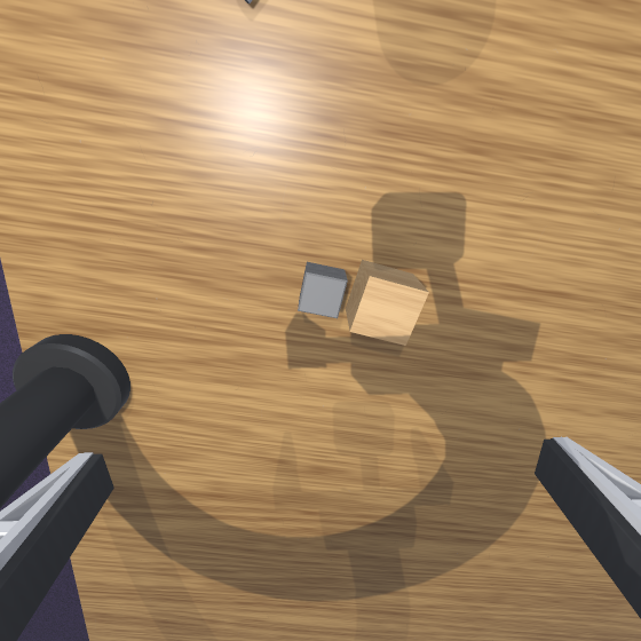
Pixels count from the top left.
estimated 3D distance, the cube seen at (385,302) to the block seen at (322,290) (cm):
5
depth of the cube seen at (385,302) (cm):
24
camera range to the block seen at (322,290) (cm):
25
